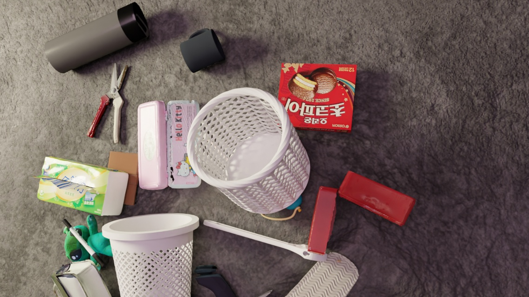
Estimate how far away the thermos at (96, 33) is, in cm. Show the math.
Opposite edges: (48, 61), (145, 17)
Real span across the line of sight ~ 25.3 cm
Span in pixels = sqrt((145 - 48)**2 + (61 - 17)**2) = 107 px
Focal length ~ 430 px
Depth = focal length * real span / span in pixels = 430 * 25.3 / 107 = 101.7 cm
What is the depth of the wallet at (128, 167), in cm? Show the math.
Opposite edges: (123, 152), (125, 204)
Real span across the line of sight ~ 12.4 cm
Span in pixels = sqrt((125 - 123)**2 + (204 - 152)**2) = 52 px
Depth = focal length * real span / span in pixels = 430 * 12.4 / 52 = 102.5 cm
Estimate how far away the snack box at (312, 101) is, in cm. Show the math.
Opposite edges: (277, 96), (354, 96)
Real span across the line of sight ~ 15.9 cm
Span in pixels = 354 - 277 = 77 px
Depth = focal length * real span / span in pixels = 430 * 15.9 / 77 = 88.8 cm
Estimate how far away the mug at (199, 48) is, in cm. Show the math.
Opposite edges: (183, 57), (219, 41)
Real span across the line of sight ~ 8.9 cm
Span in pixels = sqrt((219 - 183)**2 + (57 - 41)**2) = 39 px
Depth = focal length * real span / span in pixels = 430 * 8.9 / 39 = 98.1 cm
